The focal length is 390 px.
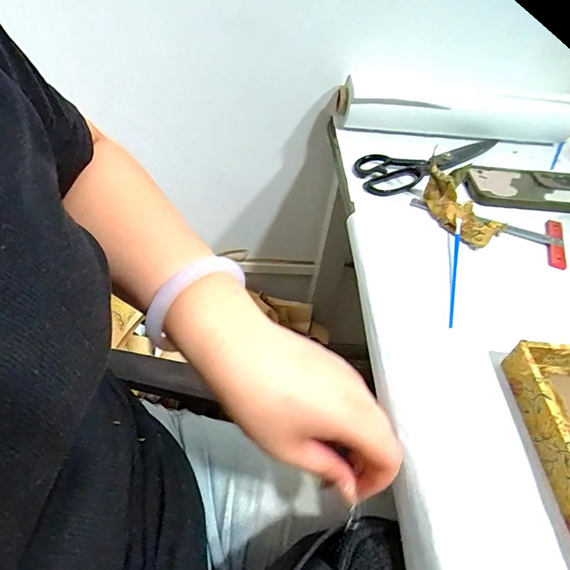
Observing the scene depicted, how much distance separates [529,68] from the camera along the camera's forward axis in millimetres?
459

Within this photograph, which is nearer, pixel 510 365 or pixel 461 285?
pixel 510 365

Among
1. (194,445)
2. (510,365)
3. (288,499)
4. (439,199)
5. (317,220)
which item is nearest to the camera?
(510,365)

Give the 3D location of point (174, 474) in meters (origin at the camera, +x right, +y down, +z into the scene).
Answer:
(-0.082, 0.140, 0.282)

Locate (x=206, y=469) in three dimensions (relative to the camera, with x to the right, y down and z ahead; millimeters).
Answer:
(-74, 173, 357)

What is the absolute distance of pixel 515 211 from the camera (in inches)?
18.91

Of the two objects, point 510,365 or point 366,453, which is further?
point 510,365

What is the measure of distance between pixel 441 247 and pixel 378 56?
23.3 cm

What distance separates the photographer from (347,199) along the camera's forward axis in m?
0.487

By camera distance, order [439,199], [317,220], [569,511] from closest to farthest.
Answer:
[569,511] → [439,199] → [317,220]

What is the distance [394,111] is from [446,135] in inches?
3.90

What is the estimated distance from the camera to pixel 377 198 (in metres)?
0.484

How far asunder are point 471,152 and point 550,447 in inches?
17.69

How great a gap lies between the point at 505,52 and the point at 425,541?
44.3cm

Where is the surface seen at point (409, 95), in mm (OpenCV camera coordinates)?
(166, -253, 536)

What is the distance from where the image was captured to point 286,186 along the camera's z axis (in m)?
0.719

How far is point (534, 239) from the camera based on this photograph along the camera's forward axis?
43.9 cm

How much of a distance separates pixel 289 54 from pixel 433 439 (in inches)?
20.07

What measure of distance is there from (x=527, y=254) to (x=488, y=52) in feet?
0.695

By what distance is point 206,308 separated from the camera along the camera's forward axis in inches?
10.16

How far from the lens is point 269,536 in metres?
0.316

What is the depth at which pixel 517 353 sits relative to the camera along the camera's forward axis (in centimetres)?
29.8

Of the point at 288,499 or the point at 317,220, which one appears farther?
the point at 317,220
